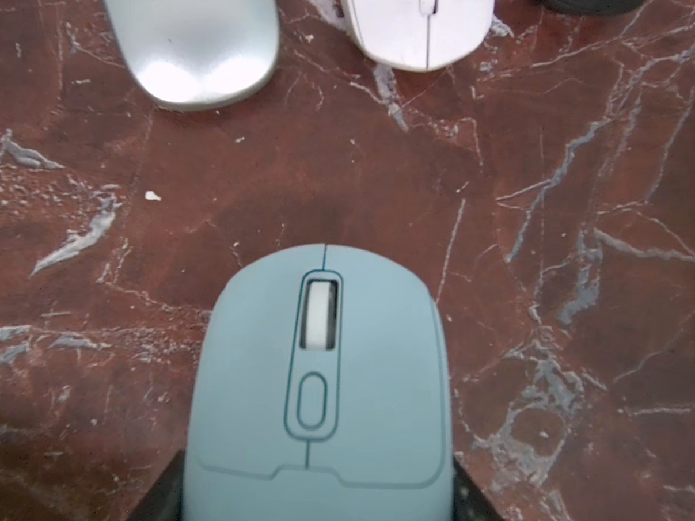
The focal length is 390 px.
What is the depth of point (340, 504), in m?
0.07
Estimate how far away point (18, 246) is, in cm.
13.6
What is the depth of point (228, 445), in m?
0.08
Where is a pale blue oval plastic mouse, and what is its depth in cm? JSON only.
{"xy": [318, 478], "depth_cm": 7.6}
